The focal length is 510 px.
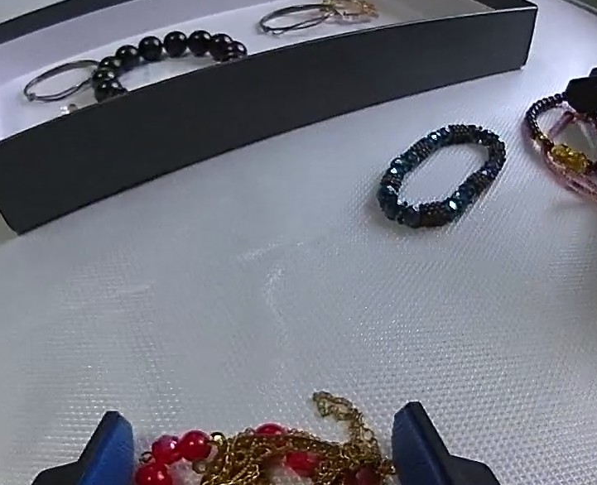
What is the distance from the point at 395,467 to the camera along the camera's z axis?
11.6 centimetres

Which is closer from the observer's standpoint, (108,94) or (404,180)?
(404,180)

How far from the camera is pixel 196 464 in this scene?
115 millimetres

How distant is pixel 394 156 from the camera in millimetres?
210

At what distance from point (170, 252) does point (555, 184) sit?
0.524 feet

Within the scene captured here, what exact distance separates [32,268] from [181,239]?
0.057 metres

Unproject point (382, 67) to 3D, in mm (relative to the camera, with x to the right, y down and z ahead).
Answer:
(39, -81, 225)

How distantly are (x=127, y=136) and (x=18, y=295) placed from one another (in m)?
0.070

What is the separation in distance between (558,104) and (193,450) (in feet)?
0.823

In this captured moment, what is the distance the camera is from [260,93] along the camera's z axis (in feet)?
0.658

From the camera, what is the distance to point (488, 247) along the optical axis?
0.565 feet

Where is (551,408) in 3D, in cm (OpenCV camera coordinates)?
(7.3, 4.5, 12.7)

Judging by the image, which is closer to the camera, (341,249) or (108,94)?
(341,249)

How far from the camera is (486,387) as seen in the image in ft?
0.437

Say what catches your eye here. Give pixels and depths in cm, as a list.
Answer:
- dark box (247, 117): 20.5 cm

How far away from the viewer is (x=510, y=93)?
0.257m

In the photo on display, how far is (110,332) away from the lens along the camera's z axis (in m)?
0.147

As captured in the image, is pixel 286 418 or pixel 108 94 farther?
pixel 108 94
